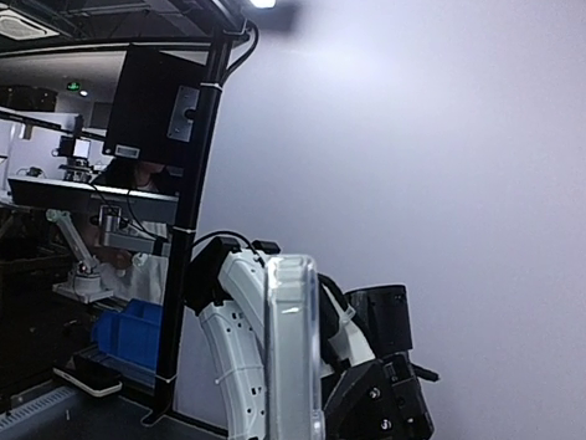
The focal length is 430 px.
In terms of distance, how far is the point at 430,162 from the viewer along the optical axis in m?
0.645

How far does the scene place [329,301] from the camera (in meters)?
0.287

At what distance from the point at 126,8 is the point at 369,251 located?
168.82 inches

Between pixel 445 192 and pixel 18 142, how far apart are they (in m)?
3.689

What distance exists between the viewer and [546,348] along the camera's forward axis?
0.595 metres

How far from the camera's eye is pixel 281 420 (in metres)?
0.079

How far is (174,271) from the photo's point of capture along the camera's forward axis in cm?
72.1

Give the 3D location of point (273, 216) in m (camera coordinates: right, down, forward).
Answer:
(-0.032, -0.005, 0.701)

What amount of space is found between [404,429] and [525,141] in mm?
547

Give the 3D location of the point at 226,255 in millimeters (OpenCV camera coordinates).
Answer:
(-82, 43, 517)

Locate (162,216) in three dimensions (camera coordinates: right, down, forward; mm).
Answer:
(-271, -8, 854)

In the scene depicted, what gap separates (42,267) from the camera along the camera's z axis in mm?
3394

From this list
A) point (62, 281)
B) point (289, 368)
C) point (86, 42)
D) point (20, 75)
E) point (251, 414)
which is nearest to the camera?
point (289, 368)

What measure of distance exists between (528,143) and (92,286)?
1205 millimetres

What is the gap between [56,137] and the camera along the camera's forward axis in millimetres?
3567

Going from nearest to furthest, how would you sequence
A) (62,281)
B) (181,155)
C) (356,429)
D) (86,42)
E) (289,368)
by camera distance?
(289,368) < (356,429) < (181,155) < (62,281) < (86,42)

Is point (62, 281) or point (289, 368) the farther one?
point (62, 281)

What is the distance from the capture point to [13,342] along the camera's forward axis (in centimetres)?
231.5

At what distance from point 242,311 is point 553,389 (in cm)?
54.1

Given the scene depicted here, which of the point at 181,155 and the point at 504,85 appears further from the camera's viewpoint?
the point at 181,155

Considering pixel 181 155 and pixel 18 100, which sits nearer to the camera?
pixel 181 155

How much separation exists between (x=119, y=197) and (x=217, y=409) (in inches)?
18.11

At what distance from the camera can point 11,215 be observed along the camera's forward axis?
10.240 ft
